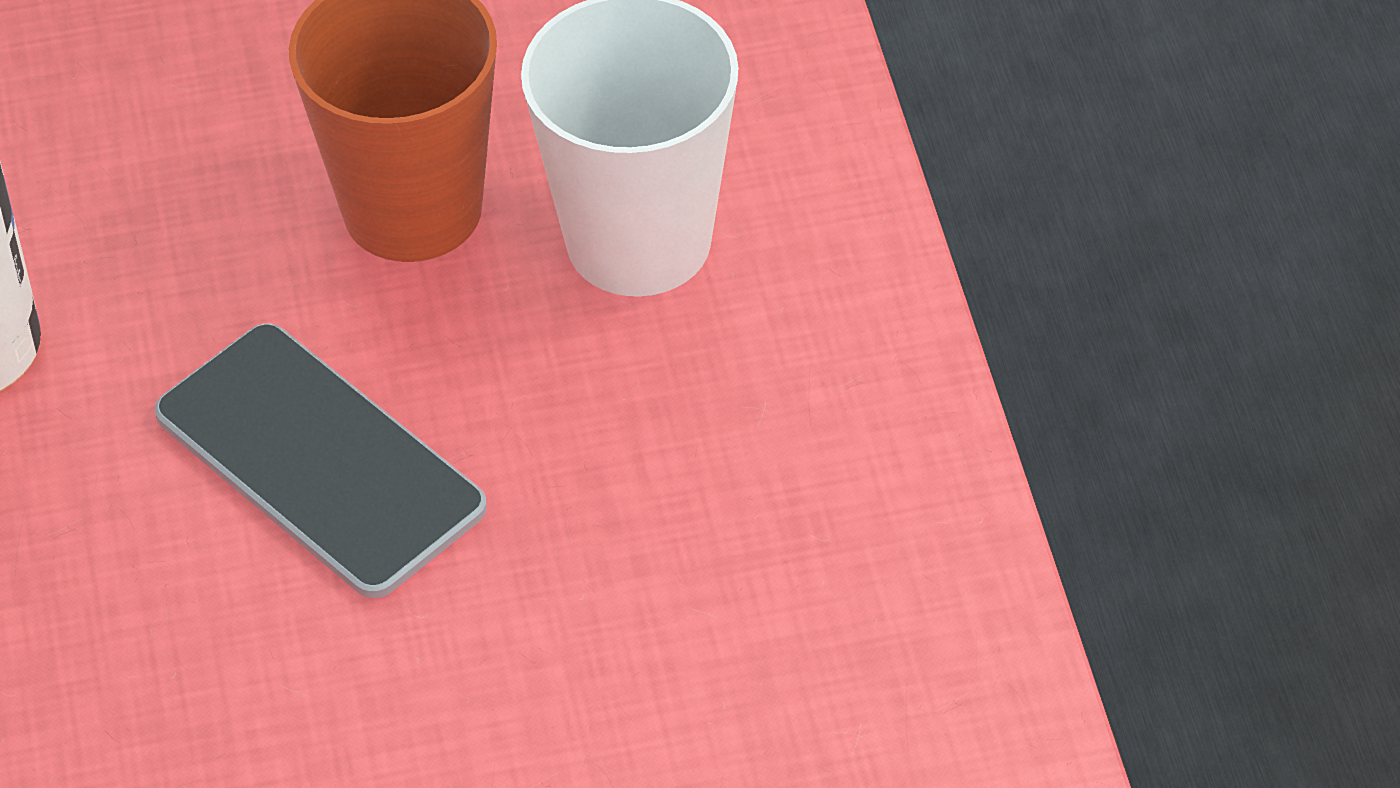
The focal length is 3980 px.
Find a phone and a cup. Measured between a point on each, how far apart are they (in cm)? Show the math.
Phone: at (321, 460), depth ≈ 166.7 cm
Cup: at (633, 101), depth ≈ 172.8 cm
Gap across the image ≈ 20.2 cm
Depth gap = 172.8 − 166.7 = 6.1 cm
Total distance = √(gap across the image² + depth gap²) = √(20.2² + 6.1²) = 21.1 cm
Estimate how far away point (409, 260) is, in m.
1.74
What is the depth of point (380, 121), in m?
1.65
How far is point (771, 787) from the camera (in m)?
1.57
